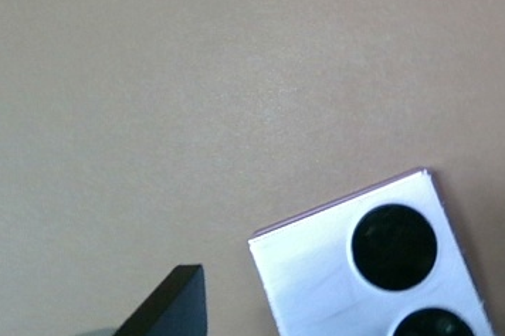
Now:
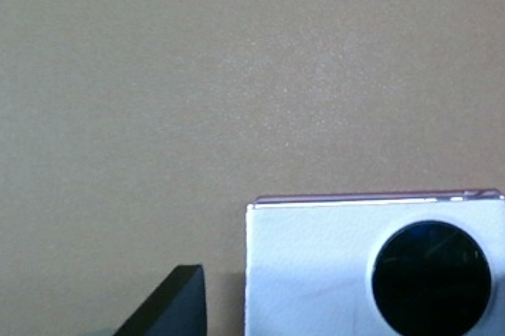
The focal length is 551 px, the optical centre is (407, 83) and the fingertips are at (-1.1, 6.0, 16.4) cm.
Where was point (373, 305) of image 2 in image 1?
[360, 277]
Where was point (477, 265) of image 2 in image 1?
[422, 224]
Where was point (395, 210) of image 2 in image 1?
[354, 206]
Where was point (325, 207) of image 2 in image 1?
[304, 222]
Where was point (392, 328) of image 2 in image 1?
[378, 287]
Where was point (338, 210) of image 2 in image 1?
[313, 221]
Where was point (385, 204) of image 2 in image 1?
[346, 205]
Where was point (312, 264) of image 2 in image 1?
[310, 268]
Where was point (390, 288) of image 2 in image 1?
[367, 259]
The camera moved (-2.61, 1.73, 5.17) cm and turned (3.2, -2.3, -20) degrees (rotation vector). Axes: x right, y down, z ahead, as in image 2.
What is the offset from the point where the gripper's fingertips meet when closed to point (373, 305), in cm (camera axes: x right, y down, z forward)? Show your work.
Match in image 1: (360, 277)
Lens distortion: small
Corrected for the turn = (360, 277) rotated by (-3.2, 2.3, 20) degrees = (311, 286)
Disparity in x = 311 - 373 = -62 px
Pixels from centre = 311 - 407 = -96 px
Depth = (focal length × move right - pixels from centre × move ahead) / disparity = (551 × (-2.61) - (-96) × 5.17) / (-62) = (-1438.11 - (-496.32)) / (-62) = -941.79 / (-62) = 15.2 cm
Right of the camera = (x - centre x) × depth / focal length = (373 - 407) × 15.2 / 551 = -0.9 cm
Down from the camera = (y - centre y) × depth / focal length = (305 - 83) × 15.2 / 551 = 6.1 cm
From the fingertips = (right, down, depth) - fingertips = (-0.9, 6.1, 15.2) - (-1.1, 6.0, 16.4) = (0.2, 0.1, -1.2) cm
If I closed now, would that point be between the fingertips? yes
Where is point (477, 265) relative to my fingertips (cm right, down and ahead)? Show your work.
Match in image 1: (422, 224)
Lens distortion: small
Corrected for the turn = (422, 224) rotated by (-3.2, 2.3, 20) degrees = (389, 257)
Disparity in x = 389 - 477 = -88 px
Pixels from centre = 389 - 407 = -18 px
Depth = (focal length × move right - pixels from centre × move ahead) / disparity = (551 × (-2.61) - (-18) × 5.17) / (-88) = (-1438.11 - (-93.06)) / (-88) = -1345.05 / (-88) = 15.3 cm
Right of the camera = (x - centre x) × depth / focal length = (477 - 407) × 15.3 / 551 = 1.9 cm
Down from the camera = (y - centre y) × depth / focal length = (265 - 83) × 15.3 / 551 = 5.1 cm
From the fingertips = (right, down, depth) - fingertips = (1.9, 5.1, 15.3) - (-1.1, 6.0, 16.4) = (3.0, -0.9, -1.1) cm
If I closed now, would that point be between the fingertips? maybe
